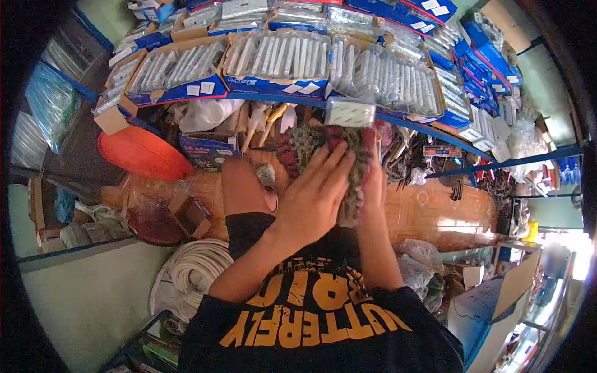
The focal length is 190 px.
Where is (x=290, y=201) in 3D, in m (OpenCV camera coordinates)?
(-0.019, 0.016, 0.258)

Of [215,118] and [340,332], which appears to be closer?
[340,332]

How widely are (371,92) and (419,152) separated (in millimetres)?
861

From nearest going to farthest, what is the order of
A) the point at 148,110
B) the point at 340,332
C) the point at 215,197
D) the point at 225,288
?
the point at 340,332 → the point at 225,288 → the point at 148,110 → the point at 215,197

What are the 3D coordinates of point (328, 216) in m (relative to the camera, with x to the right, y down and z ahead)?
(0.033, 0.036, 0.252)

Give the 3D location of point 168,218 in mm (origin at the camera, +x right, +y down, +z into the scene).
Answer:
(-774, 163, 885)

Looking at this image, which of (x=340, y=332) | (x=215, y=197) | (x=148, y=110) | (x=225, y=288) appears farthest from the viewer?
(x=215, y=197)

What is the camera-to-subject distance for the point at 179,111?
684 mm

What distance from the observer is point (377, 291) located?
35.0 cm

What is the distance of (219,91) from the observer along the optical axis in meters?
0.361

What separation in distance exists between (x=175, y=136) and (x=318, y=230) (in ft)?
2.790

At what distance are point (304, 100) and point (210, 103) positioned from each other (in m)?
0.488

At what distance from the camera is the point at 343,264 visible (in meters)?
0.463

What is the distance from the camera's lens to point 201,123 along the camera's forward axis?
2.446 feet

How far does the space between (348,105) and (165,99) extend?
41.1cm

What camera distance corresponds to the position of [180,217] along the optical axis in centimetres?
92.7

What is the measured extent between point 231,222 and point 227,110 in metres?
0.478

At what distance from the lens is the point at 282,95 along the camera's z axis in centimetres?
38.5

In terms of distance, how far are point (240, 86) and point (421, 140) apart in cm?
102.3

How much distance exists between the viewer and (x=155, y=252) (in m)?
0.784

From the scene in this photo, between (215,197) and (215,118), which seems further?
(215,197)

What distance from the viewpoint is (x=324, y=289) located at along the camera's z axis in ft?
1.124
